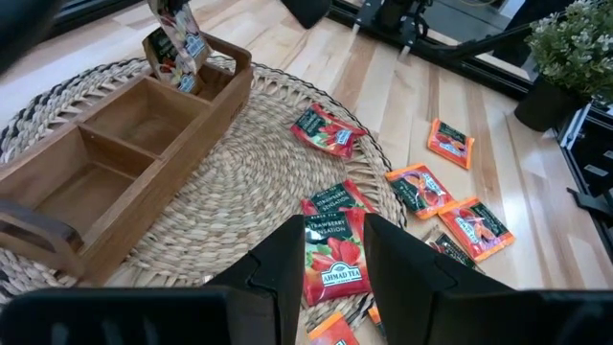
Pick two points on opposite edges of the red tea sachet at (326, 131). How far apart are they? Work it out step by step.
Actual size: about 7.3 cm
Endpoints: (300, 116), (352, 146)
Apparent size = sqrt((352 - 300)^2 + (146 - 116)^2) = 60 px
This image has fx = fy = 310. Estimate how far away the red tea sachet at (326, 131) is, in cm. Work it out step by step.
Distance = focal length * actual size / apparent size = 310 * 7.3 / 60 = 37.7 cm
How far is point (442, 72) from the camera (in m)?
0.604
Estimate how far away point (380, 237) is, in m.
0.086
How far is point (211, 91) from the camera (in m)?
0.329
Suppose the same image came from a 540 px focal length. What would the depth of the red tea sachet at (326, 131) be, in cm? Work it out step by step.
Distance = focal length * actual size / apparent size = 540 * 7.3 / 60 = 65.7 cm
